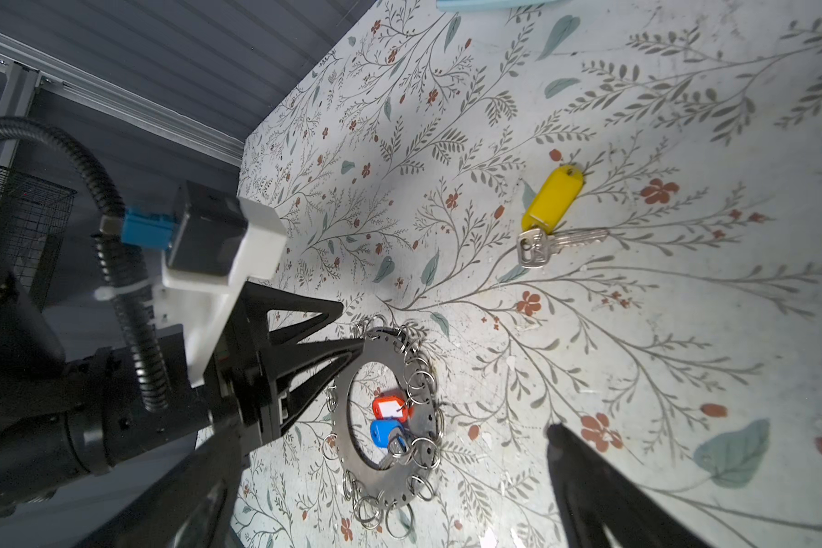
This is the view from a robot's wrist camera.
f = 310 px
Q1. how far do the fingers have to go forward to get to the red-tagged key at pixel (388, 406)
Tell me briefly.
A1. The red-tagged key at pixel (388, 406): 13.3 cm.

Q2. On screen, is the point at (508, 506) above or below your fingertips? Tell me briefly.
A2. The point at (508, 506) appears below the fingertips in the picture.

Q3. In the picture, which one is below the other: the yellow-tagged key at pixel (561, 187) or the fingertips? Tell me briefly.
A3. The fingertips appear below the yellow-tagged key at pixel (561, 187) in the picture.

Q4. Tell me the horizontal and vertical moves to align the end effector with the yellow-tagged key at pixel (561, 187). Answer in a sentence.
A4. Shift it 11.1 cm right and 4.1 cm up.

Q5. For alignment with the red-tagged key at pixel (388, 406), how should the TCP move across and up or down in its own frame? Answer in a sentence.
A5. Shift 0.4 cm left and 14.3 cm down.

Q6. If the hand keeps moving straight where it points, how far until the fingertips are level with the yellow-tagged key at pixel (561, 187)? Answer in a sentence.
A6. It's 13.7 cm.

